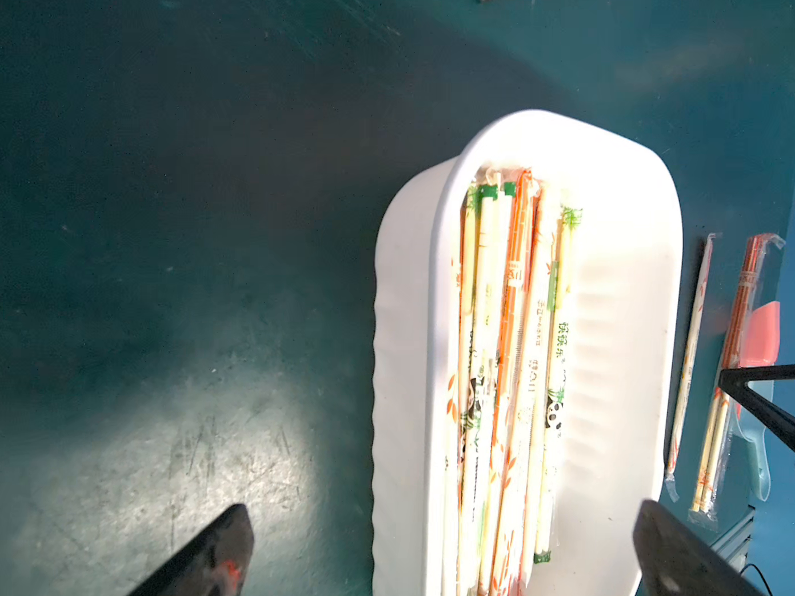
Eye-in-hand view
- Move the end effector until it points at the shallow white plastic tray at (616, 179) — how far in each direction, sideways and vertical?
- Right: 8.0 cm, up: 4.5 cm
